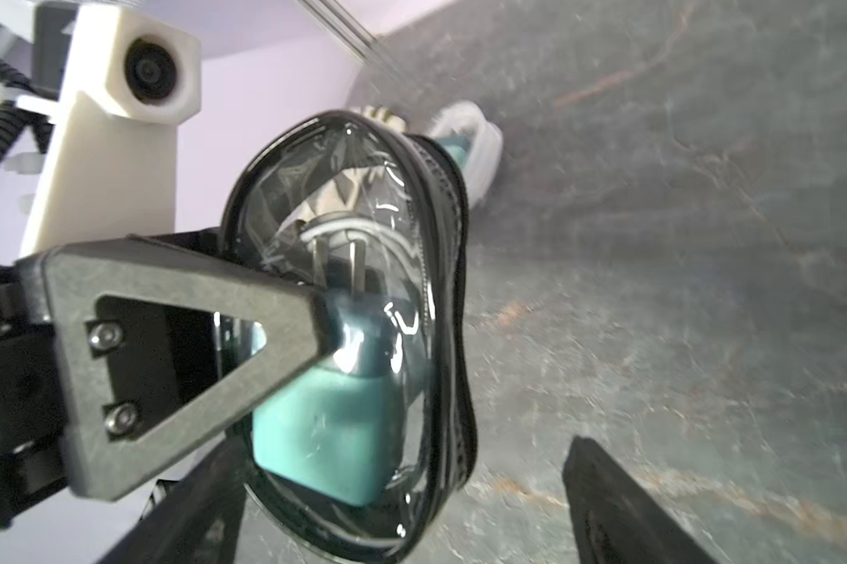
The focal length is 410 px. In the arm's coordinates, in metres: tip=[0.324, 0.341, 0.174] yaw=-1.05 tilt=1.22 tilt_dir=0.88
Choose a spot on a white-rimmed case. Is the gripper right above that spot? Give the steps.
White-rimmed case: at (469, 143)
Spot straight below the gripper: (653, 505)
Offset right in the image ≈ -0.057 m
Offset up in the image ≈ 0.245 m
Image right, in the arm's axes = (cos(yaw), sin(yaw)) = (cos(-1.05), sin(-1.05)) = (0.498, -0.867)
Image up, in the arm's axes = (-sin(yaw), cos(yaw)) = (0.867, 0.498)
Move = offset right × image right + offset up × image up = -0.057 × (0.498, -0.867) + 0.245 × (0.867, 0.498) = (0.184, 0.171) m
New position = tip + move = (0.324, 0.341) + (0.184, 0.171) = (0.508, 0.512) m
Length of the move = √(0.184² + 0.171²) = 0.251 m
Lined up (within 0.02 m)? 0.251 ≥ 0.02, so no
